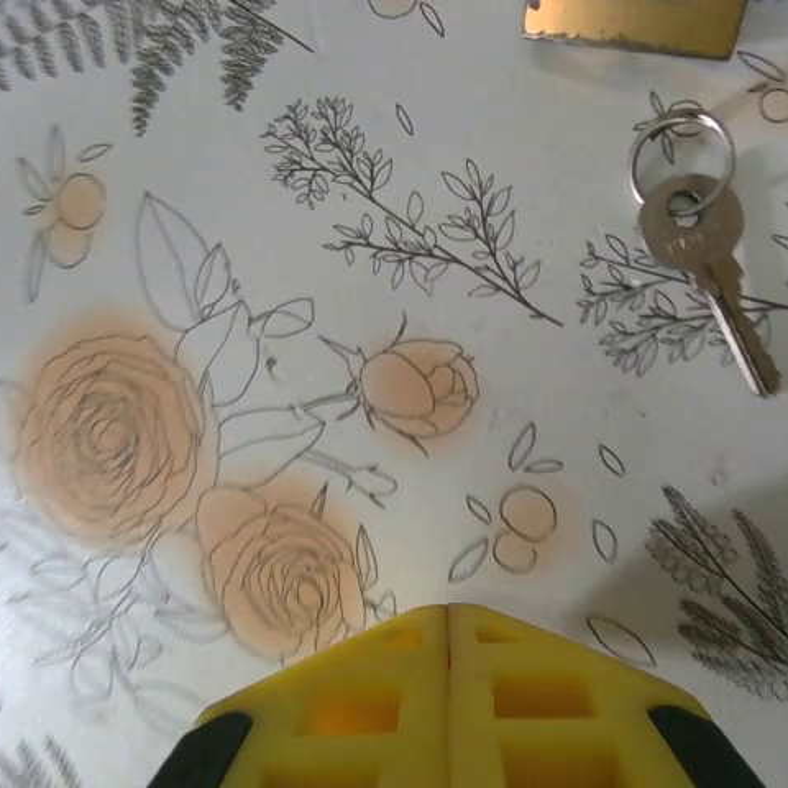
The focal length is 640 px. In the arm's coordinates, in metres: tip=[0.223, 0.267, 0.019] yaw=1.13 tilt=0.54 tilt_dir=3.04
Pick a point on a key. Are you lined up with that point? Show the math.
Key: at (701, 245)
Spot straight below the gripper: (456, 623)
Offset right in the picture ≈ 0.038 m
Offset up in the picture ≈ 0.057 m
Picture right, in the arm's axes = (cos(yaw), sin(yaw)) = (cos(1.13), sin(1.13)) = (0.427, 0.904)
Picture up, in the arm's axes = (-sin(yaw), cos(yaw)) = (-0.904, 0.427)
Move = offset right × picture right + offset up × picture up = 0.038 × (0.427, 0.904) + 0.057 × (-0.904, 0.427) = (-0.035, 0.059) m
Target = tip + move = (0.223, 0.267) + (-0.035, 0.059) = (0.188, 0.326) m
Distance to move = √((-0.035)² + 0.059²) = 0.069 m
Lined up (within 0.02 m)? 0.069 ≥ 0.02, so no
